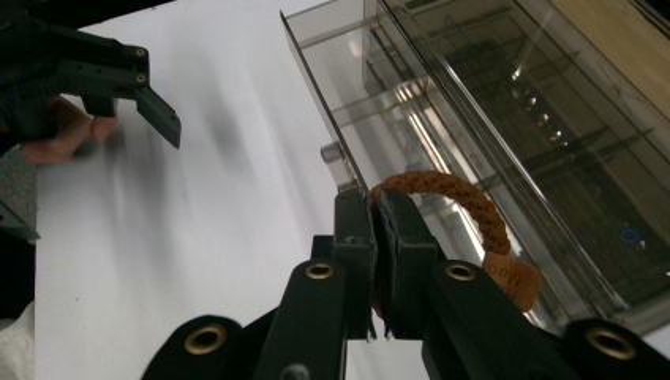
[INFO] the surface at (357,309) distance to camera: 8cm
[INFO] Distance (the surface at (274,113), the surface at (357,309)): 26cm
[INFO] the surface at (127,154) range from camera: 30cm
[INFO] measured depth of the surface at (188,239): 27cm
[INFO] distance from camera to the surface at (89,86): 22cm
